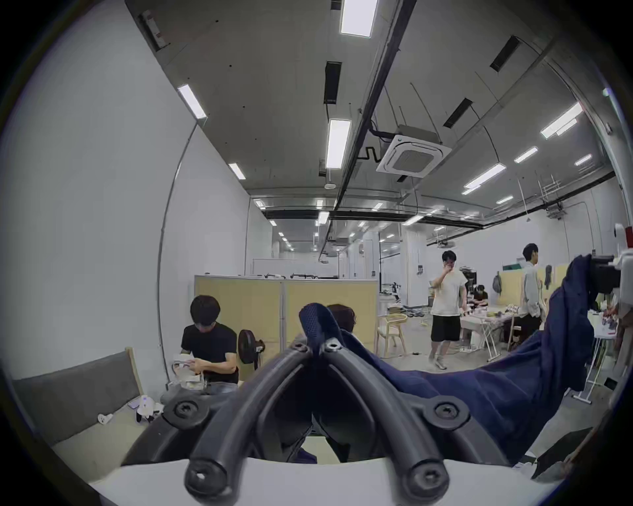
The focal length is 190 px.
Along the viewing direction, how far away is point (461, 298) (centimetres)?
Maybe 213.6 centimetres.
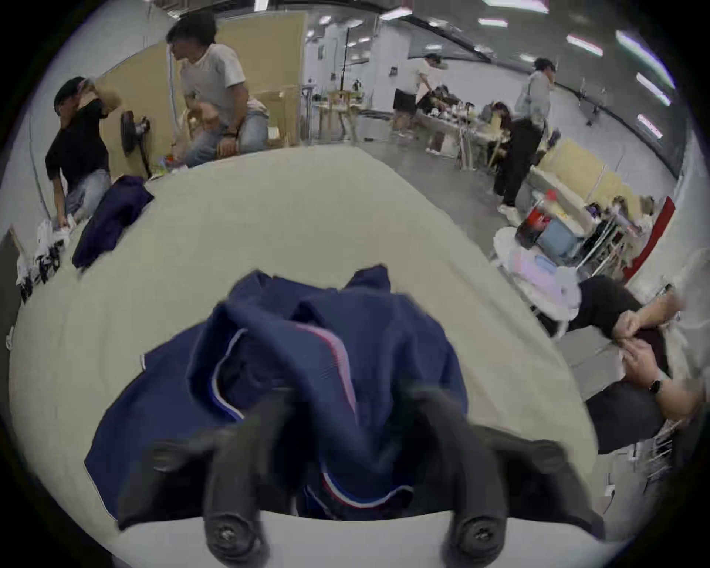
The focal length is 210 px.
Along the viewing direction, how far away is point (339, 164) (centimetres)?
Maybe 53.5 centimetres.
